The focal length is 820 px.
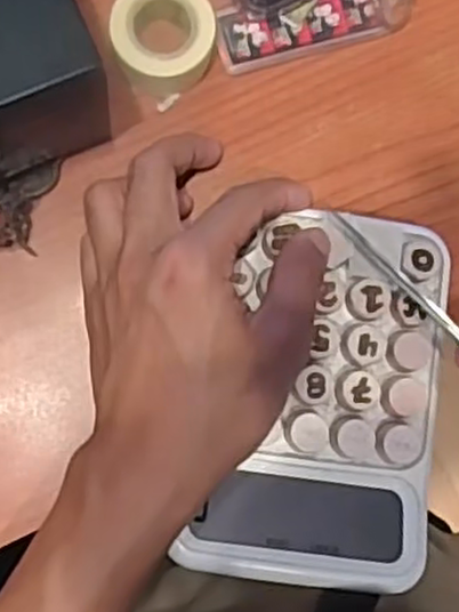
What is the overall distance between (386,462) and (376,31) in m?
0.195

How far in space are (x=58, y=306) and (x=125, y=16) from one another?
12.7 cm

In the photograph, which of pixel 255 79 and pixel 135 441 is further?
pixel 255 79

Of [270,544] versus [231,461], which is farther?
[270,544]

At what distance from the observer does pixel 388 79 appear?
382mm

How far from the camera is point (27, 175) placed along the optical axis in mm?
354

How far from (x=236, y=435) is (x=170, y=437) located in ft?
0.079

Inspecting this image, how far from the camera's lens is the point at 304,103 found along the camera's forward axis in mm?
377

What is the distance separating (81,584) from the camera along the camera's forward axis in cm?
27.7

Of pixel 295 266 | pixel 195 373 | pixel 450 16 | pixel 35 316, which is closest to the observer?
pixel 195 373

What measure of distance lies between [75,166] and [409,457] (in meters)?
0.191

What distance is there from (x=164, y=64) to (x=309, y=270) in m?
0.111

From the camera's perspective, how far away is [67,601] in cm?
27.6

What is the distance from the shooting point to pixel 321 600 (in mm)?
374

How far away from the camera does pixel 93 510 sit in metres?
0.288

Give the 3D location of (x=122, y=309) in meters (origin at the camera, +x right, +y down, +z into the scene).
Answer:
(-0.040, 0.002, 0.303)

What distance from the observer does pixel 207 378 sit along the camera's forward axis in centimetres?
28.8

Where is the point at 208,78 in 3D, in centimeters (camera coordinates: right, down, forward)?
(-1.0, -10.4, 37.2)

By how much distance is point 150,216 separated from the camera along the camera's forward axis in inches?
12.35

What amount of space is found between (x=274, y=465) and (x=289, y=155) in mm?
138

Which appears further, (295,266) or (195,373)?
(295,266)

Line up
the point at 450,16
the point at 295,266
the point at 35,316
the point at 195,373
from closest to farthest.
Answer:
the point at 195,373, the point at 295,266, the point at 35,316, the point at 450,16

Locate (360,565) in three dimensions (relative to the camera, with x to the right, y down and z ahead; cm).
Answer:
(5.3, 10.5, 33.3)
